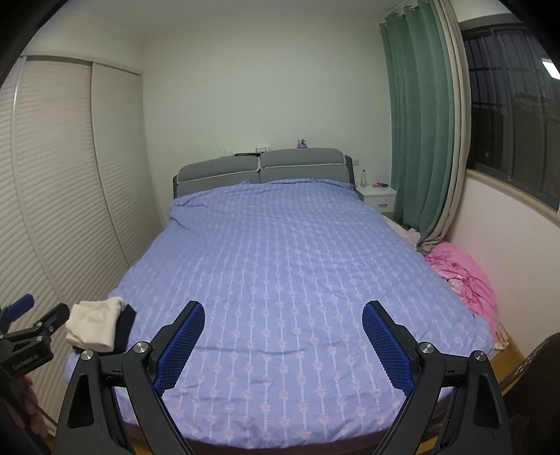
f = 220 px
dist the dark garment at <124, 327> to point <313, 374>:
0.73 m
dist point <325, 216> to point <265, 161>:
1.01 m
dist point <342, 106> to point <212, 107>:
1.44 m
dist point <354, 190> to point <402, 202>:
0.57 m
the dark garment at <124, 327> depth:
0.64 m
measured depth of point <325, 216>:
1.47 m
